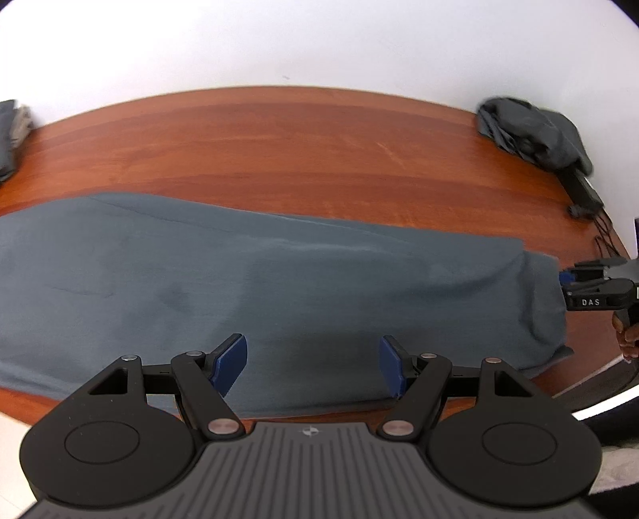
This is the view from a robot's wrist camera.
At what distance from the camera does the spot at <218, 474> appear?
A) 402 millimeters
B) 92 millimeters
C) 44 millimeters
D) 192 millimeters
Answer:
C
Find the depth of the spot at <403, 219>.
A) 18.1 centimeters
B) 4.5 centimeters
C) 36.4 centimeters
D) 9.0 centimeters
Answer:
C
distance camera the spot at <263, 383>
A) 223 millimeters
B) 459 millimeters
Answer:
A
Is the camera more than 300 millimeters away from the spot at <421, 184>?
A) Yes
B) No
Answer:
A
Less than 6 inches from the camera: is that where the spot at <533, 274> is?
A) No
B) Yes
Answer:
A
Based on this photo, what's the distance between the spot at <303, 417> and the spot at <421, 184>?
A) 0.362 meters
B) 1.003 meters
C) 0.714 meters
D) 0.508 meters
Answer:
A
